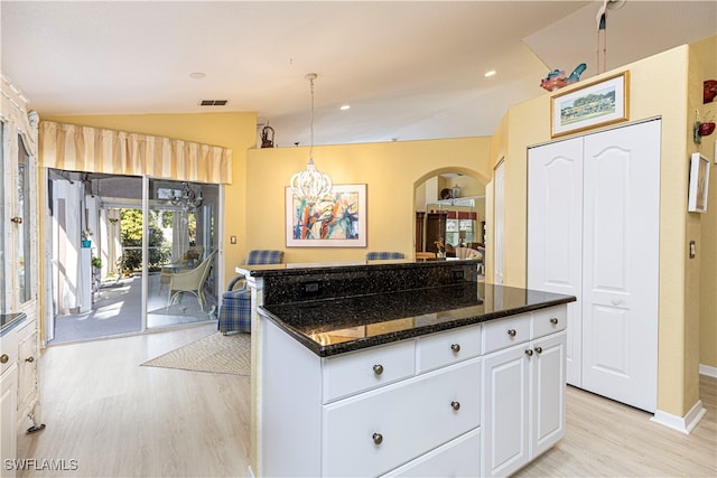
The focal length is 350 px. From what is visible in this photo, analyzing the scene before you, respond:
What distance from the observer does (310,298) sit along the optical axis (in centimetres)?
173

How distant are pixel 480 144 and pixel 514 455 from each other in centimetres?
422

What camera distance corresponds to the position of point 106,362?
3.41m

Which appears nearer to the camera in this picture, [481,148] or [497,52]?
[497,52]

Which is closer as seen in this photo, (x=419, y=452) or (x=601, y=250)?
(x=419, y=452)

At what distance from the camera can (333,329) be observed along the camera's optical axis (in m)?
1.28

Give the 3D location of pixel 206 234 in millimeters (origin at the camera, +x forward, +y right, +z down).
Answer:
(5027, -2194, -65)

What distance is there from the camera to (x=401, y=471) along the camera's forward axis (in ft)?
4.24

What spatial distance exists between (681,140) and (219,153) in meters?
4.97

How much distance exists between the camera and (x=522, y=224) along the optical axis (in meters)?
3.20

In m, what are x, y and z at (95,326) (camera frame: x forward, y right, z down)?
(4.34, -3.28, 1.09)

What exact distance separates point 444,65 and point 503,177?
1.62 meters

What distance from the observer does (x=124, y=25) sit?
8.09 ft

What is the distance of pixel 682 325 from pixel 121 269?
18.7 ft

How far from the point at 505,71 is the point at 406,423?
5.15 metres

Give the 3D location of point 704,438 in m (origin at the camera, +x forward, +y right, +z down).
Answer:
(2.16, 2.15, 1.24)

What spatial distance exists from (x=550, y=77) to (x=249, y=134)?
4062mm

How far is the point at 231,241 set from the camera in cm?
523

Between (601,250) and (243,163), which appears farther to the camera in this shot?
(243,163)

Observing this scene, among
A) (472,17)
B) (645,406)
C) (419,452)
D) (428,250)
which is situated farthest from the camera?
(428,250)

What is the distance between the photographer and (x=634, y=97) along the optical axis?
2.44 m

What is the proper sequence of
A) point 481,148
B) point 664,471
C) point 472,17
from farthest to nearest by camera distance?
point 481,148 → point 472,17 → point 664,471

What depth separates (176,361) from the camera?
3.46 metres
